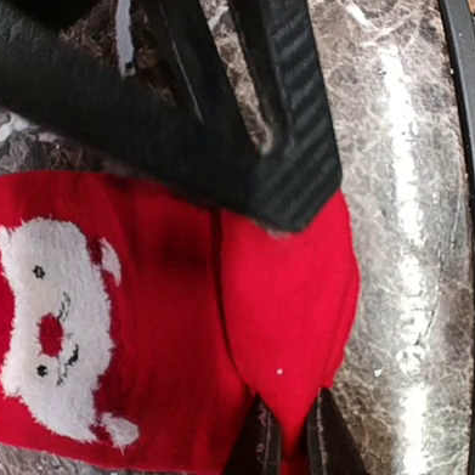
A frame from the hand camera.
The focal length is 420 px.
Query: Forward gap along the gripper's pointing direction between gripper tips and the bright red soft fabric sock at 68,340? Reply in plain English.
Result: 1.2 centimeters forward.
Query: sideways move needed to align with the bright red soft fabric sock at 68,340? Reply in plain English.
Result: About 6.2 centimeters to the left.
